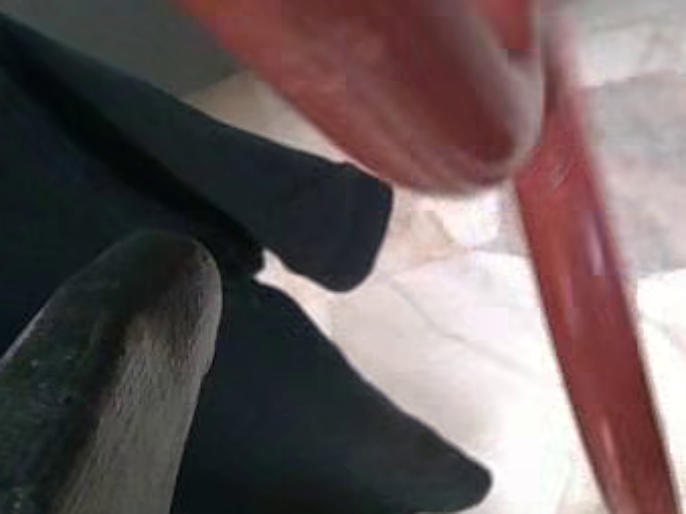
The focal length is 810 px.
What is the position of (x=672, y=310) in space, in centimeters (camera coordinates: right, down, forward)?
(32.5, 5.4, 76.9)

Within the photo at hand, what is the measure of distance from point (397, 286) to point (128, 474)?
817 millimetres

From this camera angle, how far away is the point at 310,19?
0.065m

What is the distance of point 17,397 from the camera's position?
6.5 centimetres

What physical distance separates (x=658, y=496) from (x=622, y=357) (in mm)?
25

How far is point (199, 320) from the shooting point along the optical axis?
96 mm

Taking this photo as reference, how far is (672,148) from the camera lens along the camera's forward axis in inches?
33.03

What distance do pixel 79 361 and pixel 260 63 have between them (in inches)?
1.16

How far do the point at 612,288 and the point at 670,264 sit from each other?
0.718 meters

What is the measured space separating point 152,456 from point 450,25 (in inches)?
1.94

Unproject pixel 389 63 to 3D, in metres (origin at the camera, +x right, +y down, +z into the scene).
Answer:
(0.004, -0.017, 0.070)

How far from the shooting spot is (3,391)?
0.066 m

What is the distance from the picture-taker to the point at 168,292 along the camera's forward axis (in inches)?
3.36

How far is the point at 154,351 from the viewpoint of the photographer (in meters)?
0.080

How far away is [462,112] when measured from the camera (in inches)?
3.04

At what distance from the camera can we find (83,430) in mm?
64

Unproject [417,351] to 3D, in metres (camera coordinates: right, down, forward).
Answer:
(0.080, 0.100, 0.847)
